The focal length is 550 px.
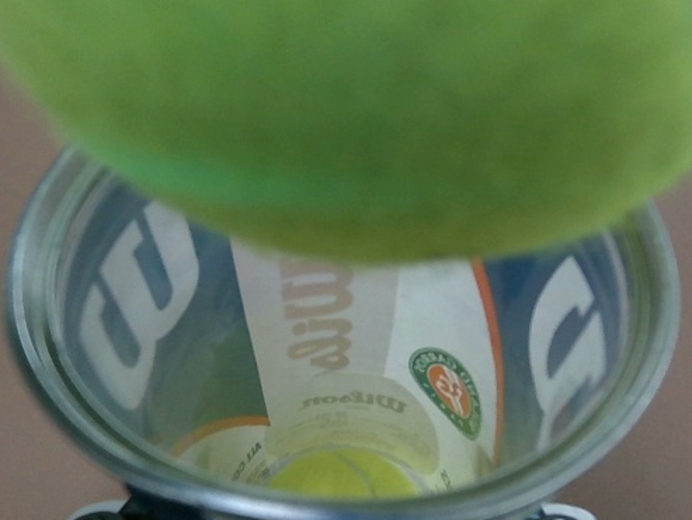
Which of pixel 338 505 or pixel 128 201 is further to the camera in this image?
pixel 128 201

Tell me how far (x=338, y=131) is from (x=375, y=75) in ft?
0.04

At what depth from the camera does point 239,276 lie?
0.18 meters

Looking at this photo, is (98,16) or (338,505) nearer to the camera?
(338,505)

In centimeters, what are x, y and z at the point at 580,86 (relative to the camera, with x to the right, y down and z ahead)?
(3.8, -2.8, 8.6)

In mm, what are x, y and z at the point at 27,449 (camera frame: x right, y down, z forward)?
(-144, 86, 251)

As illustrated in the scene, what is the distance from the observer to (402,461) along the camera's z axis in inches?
8.51

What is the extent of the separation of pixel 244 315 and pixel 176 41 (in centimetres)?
11.1

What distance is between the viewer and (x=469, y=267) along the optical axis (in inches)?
7.16

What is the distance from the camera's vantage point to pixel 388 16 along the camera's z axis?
0.08 m

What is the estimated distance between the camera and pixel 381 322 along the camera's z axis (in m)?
0.19

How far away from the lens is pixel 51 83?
0.365 feet

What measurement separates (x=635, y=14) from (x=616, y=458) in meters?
0.24

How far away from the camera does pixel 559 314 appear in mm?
197

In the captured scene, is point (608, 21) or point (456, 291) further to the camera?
point (456, 291)

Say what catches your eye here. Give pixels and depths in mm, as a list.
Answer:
- held ball (374, 72): 85 mm

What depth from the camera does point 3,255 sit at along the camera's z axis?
32.3 cm
